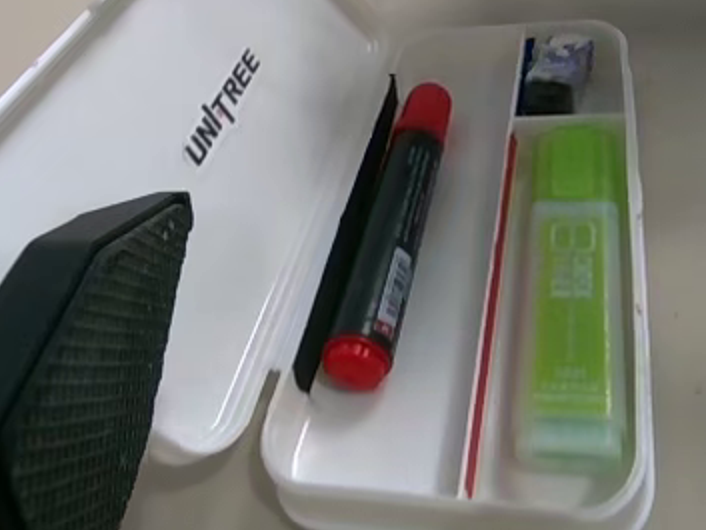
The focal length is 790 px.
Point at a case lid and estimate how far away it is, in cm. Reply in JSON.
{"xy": [219, 79], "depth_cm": 24.0}
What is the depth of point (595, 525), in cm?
16.1
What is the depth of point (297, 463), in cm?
19.4
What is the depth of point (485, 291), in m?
0.223
